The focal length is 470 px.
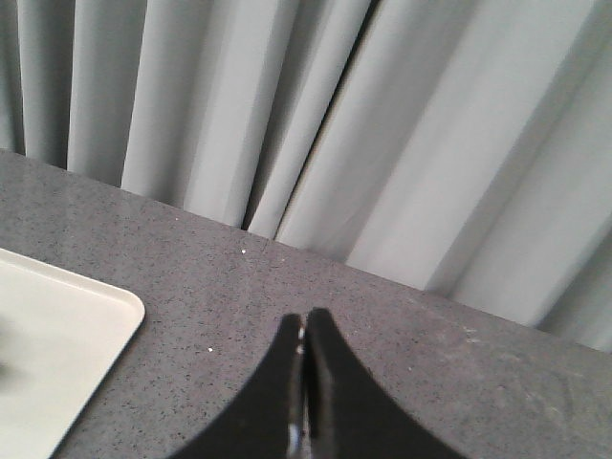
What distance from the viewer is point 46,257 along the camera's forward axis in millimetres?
535

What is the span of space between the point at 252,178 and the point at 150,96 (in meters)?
0.171

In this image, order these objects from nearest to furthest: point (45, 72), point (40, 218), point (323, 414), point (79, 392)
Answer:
point (323, 414) < point (79, 392) < point (40, 218) < point (45, 72)

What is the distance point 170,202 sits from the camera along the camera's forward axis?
726mm

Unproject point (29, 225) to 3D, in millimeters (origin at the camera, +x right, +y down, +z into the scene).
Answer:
(-329, 8, 570)

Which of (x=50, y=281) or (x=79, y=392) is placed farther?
(x=50, y=281)

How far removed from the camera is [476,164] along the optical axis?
23.71 inches

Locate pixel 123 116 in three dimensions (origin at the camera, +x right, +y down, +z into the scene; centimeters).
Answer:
(-25.6, -14.6, 67.7)

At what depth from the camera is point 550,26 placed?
0.517 m

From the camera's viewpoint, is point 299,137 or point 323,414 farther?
point 299,137

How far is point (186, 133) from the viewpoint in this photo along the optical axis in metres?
0.673

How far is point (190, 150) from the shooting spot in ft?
2.236

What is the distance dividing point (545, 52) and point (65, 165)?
0.671m

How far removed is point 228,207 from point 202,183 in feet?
0.170

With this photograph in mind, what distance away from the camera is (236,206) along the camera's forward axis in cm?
68.3

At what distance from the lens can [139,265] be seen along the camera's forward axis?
0.569 meters

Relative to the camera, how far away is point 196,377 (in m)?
0.461

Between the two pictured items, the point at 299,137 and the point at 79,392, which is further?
the point at 299,137

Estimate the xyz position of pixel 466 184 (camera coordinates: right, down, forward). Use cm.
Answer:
(21.3, -4.5, 61.7)

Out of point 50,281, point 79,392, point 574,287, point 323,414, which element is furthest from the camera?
point 574,287

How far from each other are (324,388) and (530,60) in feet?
1.847

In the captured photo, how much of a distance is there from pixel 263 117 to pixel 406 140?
195mm

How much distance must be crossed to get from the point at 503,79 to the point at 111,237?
51.3 cm
